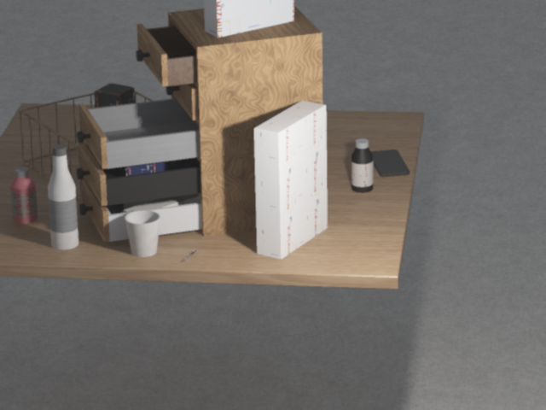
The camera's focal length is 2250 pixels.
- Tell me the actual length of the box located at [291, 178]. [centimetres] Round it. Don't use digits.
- Thirty-one centimetres.
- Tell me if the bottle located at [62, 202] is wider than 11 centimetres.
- No.
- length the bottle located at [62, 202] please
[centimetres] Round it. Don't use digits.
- Twenty-four centimetres.
